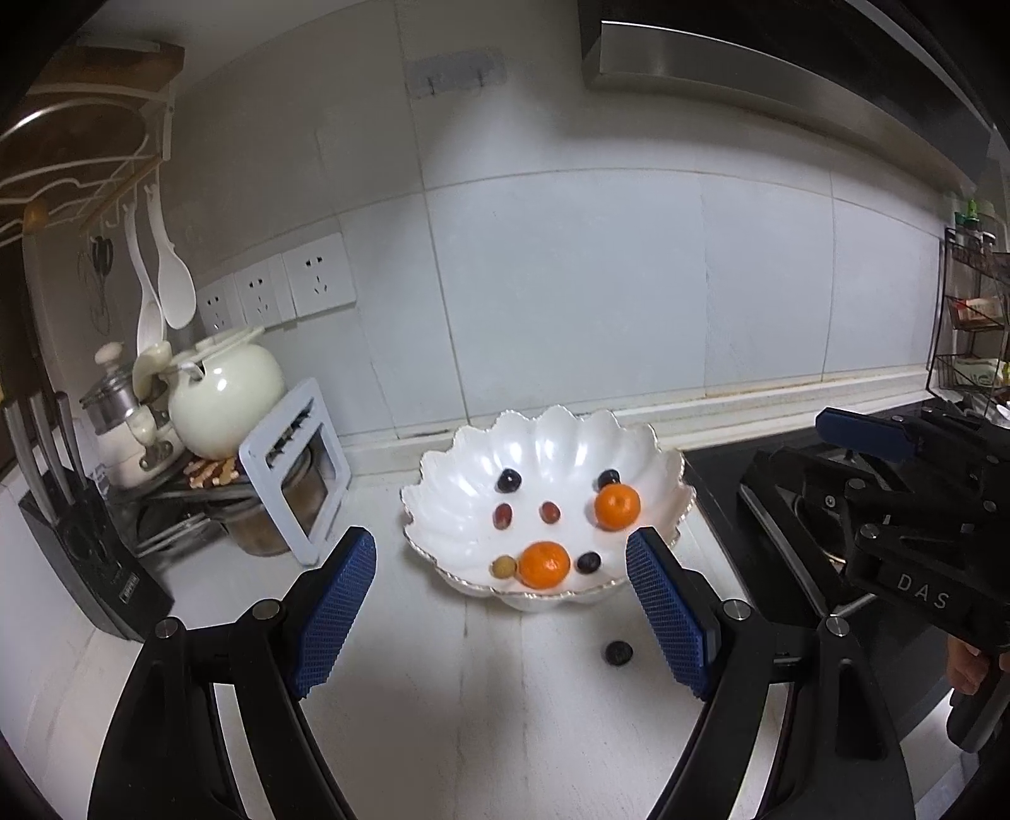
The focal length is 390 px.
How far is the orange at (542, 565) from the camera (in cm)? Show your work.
Physical size ~ 4.5 cm
Opposite edges: (518, 565), (570, 565)
Apparent size = 570 - 518 = 52 px
Depth = focal length * physical size / apparent size = 390 * 4.5 / 52 = 33.8 cm
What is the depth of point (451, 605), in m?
0.336
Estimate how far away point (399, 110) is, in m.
0.323
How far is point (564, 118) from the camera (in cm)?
33.2
